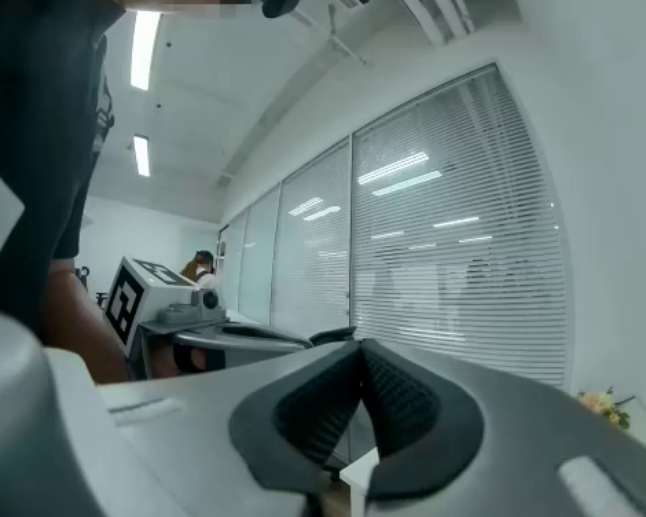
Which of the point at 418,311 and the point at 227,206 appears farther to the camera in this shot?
the point at 227,206

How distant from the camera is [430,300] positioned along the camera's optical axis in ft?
2.965

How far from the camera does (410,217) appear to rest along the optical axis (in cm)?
103.1

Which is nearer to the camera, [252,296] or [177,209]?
[252,296]

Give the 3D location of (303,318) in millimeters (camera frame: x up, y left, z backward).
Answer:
(-486, 167, -1692)

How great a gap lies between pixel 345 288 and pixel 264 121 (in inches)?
115.63

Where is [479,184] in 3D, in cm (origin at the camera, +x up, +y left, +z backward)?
(33.4, -71.4, -74.9)

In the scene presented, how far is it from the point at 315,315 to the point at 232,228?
2.900m

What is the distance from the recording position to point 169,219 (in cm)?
411.1

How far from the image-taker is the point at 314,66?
6.204ft

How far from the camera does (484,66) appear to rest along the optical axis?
2.156 feet

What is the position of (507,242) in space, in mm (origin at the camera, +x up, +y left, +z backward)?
(49, -758, -650)

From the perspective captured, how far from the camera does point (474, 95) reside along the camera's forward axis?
0.737m

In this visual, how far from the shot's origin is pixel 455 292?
0.815 meters

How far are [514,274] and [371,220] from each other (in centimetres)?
83.6

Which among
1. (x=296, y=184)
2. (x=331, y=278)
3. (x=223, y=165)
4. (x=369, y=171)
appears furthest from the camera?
(x=223, y=165)

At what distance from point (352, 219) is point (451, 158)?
72.7 cm

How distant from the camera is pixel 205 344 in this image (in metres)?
0.169

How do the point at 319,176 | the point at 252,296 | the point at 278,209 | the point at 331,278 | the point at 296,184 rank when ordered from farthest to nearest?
the point at 252,296 > the point at 278,209 > the point at 296,184 > the point at 319,176 > the point at 331,278

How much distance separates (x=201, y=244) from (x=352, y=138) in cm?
430.0

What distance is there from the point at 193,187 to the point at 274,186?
316.5cm

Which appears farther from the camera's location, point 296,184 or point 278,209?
point 278,209

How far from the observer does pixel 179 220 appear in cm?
422.7
